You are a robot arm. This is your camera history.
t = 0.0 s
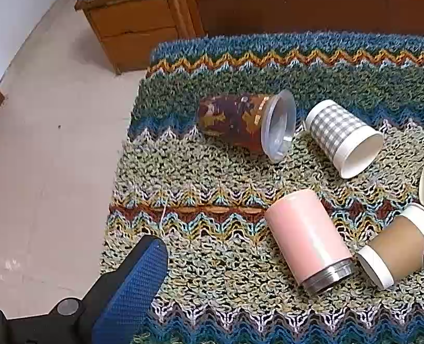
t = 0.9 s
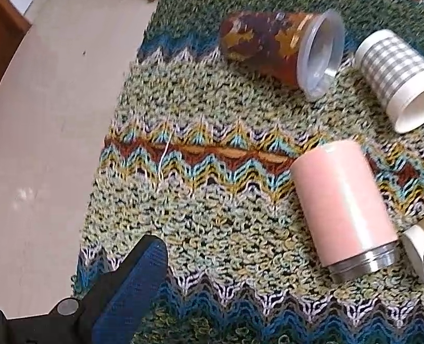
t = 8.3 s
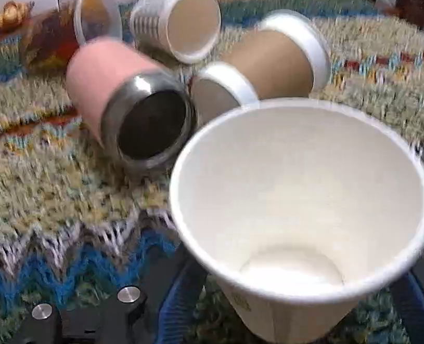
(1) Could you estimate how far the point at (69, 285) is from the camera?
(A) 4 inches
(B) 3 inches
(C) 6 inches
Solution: C
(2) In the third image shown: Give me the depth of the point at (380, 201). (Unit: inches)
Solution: 4 inches
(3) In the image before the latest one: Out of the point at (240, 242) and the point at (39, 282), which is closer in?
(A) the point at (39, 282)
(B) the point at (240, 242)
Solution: B
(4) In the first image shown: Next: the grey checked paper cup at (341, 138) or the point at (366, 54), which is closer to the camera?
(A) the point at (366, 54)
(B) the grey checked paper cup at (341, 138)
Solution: B
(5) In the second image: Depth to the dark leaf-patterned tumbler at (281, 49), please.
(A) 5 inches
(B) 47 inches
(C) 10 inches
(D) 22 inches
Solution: C
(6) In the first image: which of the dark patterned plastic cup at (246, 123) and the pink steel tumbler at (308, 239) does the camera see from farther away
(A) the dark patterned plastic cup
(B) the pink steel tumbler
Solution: A
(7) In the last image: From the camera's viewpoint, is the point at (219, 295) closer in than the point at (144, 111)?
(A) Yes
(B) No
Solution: A
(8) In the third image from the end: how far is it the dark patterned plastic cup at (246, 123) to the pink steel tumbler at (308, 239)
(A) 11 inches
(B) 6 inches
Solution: B
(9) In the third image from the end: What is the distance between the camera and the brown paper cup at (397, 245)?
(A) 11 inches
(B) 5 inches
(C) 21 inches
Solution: A
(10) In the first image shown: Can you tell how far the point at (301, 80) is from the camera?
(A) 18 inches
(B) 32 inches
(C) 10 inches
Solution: A
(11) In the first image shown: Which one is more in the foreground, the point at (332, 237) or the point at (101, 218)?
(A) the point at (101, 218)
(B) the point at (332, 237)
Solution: B
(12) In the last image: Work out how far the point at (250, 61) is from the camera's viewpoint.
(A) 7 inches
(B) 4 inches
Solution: A
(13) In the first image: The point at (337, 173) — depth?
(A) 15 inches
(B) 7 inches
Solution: A
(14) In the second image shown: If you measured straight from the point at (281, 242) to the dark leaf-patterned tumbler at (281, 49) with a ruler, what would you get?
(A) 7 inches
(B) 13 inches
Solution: A
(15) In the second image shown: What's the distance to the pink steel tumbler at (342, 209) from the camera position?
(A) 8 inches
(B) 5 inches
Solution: A
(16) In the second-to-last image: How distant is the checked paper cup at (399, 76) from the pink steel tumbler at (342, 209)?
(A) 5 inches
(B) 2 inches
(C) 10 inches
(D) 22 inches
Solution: A
